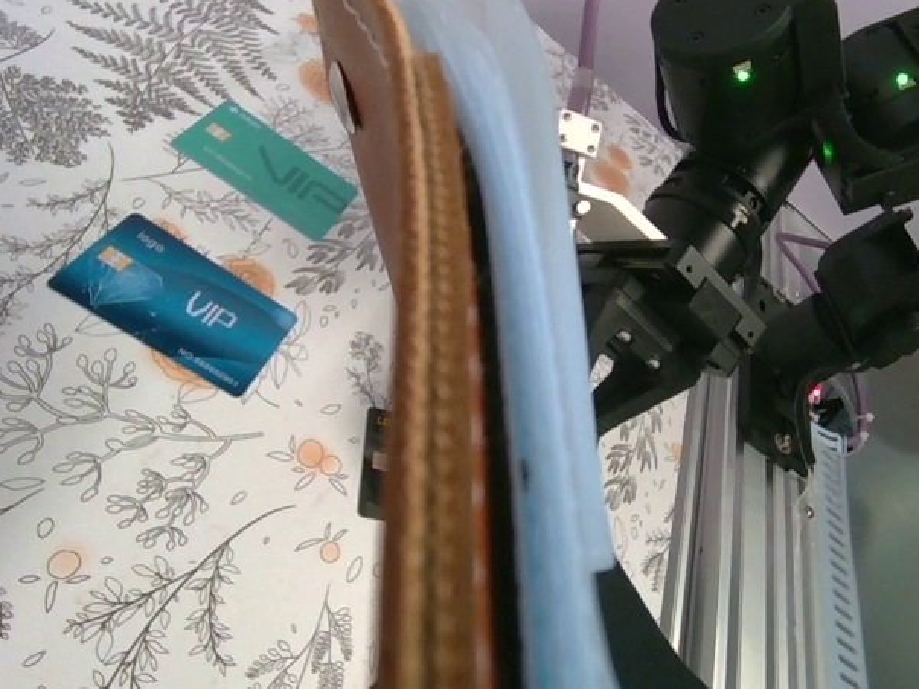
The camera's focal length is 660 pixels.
(1) For the blue card at (142,281) to reach the teal card at (232,144), which vertical direction in the image does it need to move?
Solution: up
(2) In which horizontal direction must the blue card at (142,281) be translated to be centred in the frame?
Solution: right
(3) State which way the teal card at (232,144) must move sideways for it to be horizontally centred in the photo.
Solution: right
